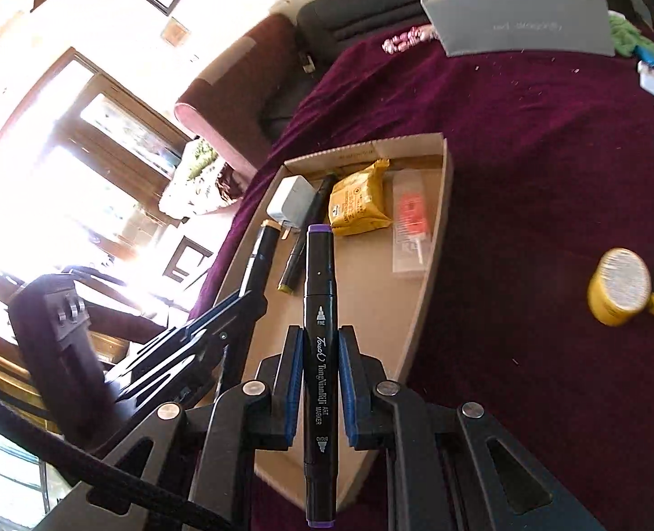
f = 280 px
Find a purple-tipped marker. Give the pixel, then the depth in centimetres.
column 319, row 285, 12.0 cm
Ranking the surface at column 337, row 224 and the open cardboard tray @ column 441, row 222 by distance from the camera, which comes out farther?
the surface at column 337, row 224
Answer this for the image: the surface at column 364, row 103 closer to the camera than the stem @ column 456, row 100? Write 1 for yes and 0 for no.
This photo doesn't show any stem.
